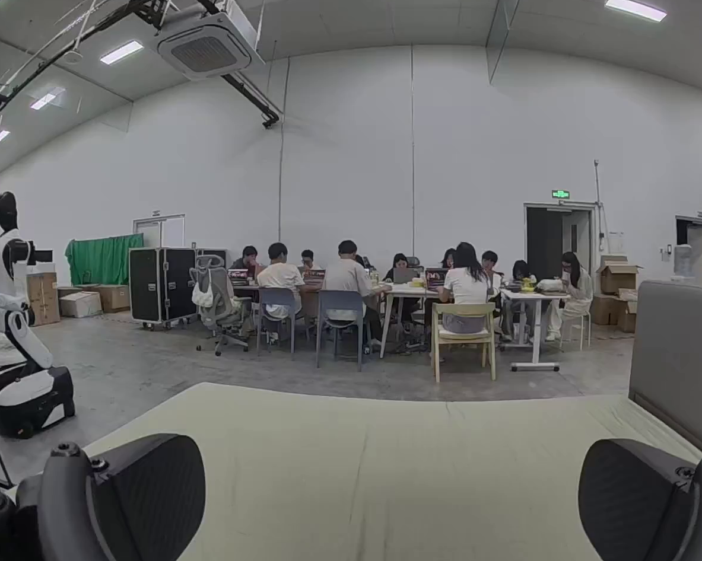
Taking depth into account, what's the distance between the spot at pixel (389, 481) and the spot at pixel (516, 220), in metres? approx. 5.77 m
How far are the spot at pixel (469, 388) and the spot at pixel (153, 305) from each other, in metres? approx. 4.59 m
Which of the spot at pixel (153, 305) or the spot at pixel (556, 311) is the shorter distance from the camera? the spot at pixel (556, 311)
